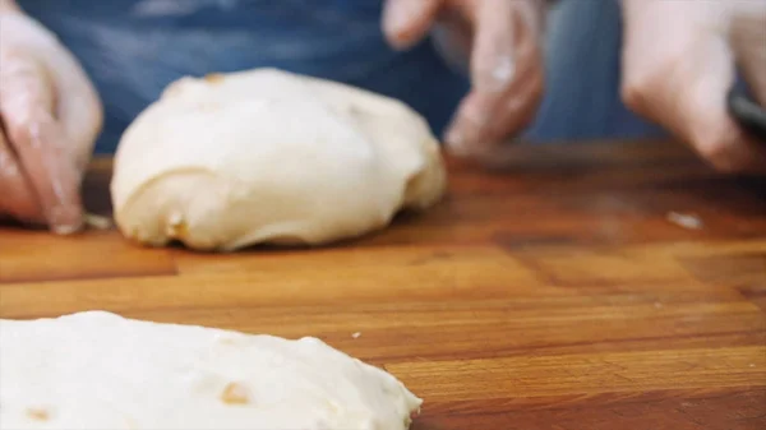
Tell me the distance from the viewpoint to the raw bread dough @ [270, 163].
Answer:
0.864 meters from the camera.
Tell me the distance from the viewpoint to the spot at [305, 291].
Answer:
0.817 meters from the camera.
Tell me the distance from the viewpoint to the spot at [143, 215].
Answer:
0.864 meters from the camera.
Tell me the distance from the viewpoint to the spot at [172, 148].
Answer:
0.870 meters from the camera.
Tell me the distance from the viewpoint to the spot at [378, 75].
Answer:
1.126 meters from the camera.
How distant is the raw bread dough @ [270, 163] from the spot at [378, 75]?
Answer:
Approximately 0.283 meters.
